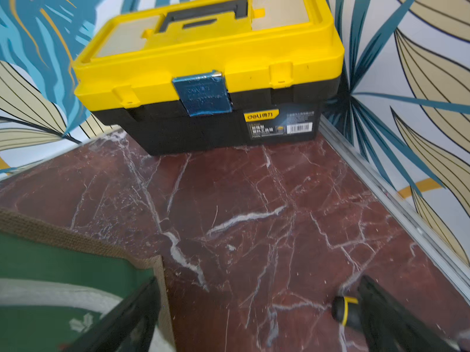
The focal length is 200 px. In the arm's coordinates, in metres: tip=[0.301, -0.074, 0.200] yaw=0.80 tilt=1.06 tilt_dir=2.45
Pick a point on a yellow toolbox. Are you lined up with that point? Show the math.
Yellow toolbox: at (204, 74)
Where the gripper would land if lowered straight down: (278, 305)
Offset right in the image ~ -0.072 m
Offset up in the image ~ 0.222 m
Image right, in the arm's axes = (cos(yaw), sin(yaw)) = (cos(0.80), sin(0.80)) = (0.697, 0.717)
Image up, in the arm's axes = (-sin(yaw), cos(yaw)) = (-0.717, 0.697)
Move = offset right * image right + offset up * image up = -0.072 * (0.697, 0.717) + 0.222 * (-0.717, 0.697) = (-0.209, 0.103) m
Target = tip + move = (0.301, -0.074) + (-0.209, 0.103) = (0.092, 0.029) m
Distance to move = sqrt((-0.209)**2 + 0.103**2) = 0.233 m
Lined up (within 0.02 m)? 0.233 >= 0.02, so no
